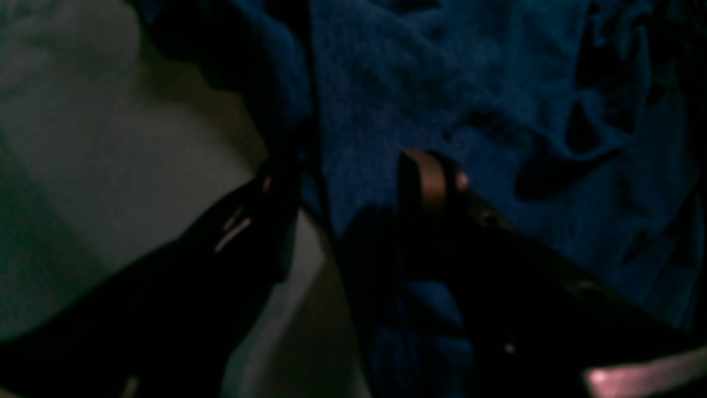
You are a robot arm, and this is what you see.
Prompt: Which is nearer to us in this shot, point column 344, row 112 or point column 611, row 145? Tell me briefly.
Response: That's point column 344, row 112.

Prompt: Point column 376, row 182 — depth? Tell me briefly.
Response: About 0.118 m from the camera.

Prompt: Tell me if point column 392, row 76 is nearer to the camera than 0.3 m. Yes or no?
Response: Yes.

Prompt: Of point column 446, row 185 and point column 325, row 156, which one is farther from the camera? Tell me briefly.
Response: My answer is point column 325, row 156.

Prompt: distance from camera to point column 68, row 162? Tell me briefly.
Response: 0.095 m.

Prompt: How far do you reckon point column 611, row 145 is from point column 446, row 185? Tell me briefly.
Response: That's roughly 0.136 m.

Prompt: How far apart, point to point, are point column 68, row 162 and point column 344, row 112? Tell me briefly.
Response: roughly 0.092 m

